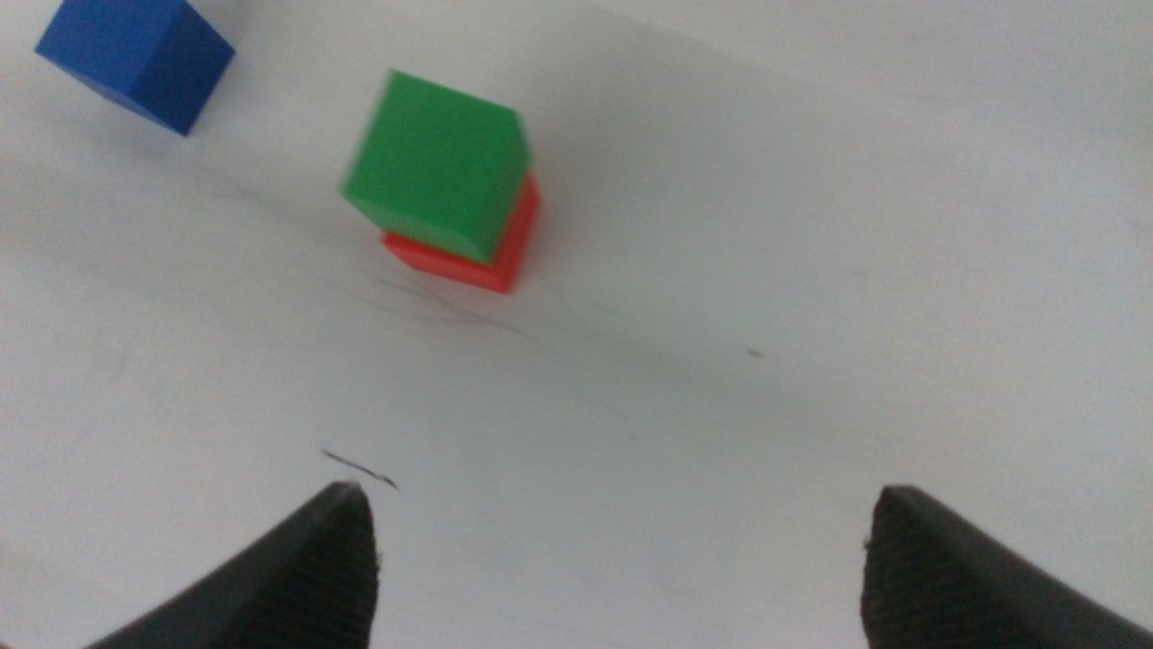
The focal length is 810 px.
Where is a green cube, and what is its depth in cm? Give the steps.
Location: (442, 161)
Endpoints: (364, 138), (514, 195)
Span in pixels = sqrt((514 - 364)^2 + (195 - 138)^2) = 160 px
True span: about 6.2 cm
Distance from the camera = focal length * true span / span in pixels = 810 * 6.2 / 160 = 31.4 cm
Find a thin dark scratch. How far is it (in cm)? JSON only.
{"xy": [326, 451], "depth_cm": 39.0}
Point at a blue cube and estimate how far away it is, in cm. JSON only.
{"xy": [146, 53], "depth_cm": 37.4}
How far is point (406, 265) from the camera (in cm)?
40.1
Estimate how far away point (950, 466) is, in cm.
36.7
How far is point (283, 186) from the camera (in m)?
0.412
